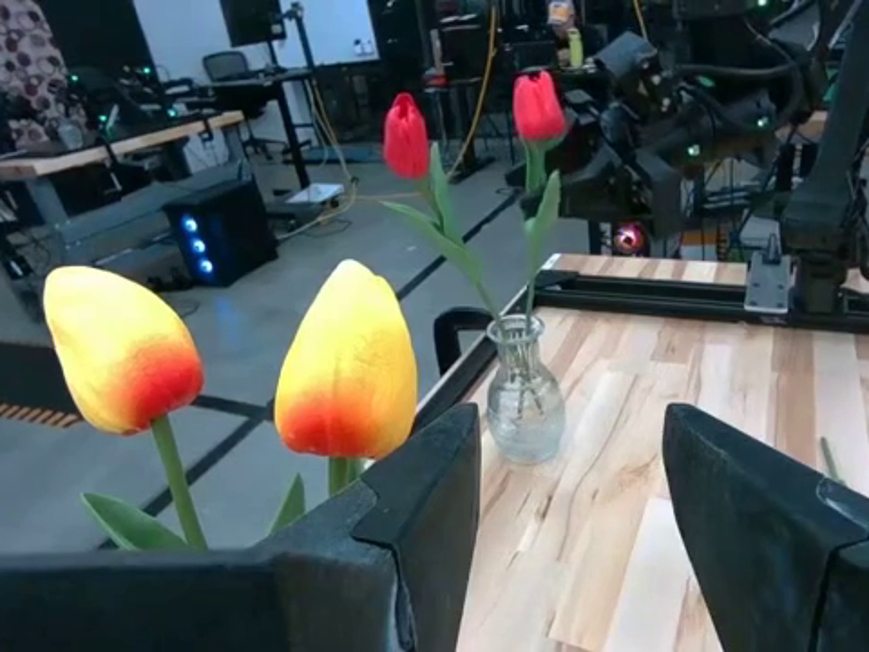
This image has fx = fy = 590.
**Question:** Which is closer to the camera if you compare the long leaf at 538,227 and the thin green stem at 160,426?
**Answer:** The thin green stem

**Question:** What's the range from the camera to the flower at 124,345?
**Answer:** 6 inches

